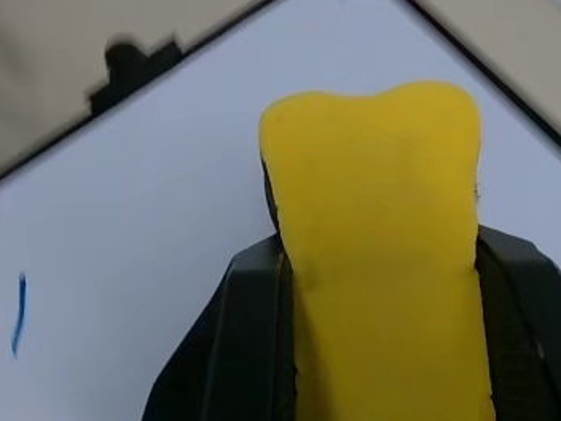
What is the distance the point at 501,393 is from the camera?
79mm

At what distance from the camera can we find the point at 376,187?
0.303ft

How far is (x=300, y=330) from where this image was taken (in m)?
0.09

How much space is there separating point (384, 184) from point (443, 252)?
1.3cm

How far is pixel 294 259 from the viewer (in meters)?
0.09

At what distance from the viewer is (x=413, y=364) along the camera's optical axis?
0.08m

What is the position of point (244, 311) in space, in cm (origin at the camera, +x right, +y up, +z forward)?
(-0.4, -1.2, 7.7)

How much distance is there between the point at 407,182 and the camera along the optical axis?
92 mm

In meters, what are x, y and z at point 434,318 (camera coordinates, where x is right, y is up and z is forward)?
(0.021, -0.015, 0.086)

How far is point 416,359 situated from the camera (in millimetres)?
85

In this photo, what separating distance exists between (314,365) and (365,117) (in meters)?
0.04

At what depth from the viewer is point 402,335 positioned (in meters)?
0.09

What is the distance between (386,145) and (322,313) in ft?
0.09

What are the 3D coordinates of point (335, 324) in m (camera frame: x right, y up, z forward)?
(0.008, -0.016, 0.087)

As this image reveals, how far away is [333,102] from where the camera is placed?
101 millimetres

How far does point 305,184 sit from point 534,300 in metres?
0.04

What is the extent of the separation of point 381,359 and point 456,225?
22mm
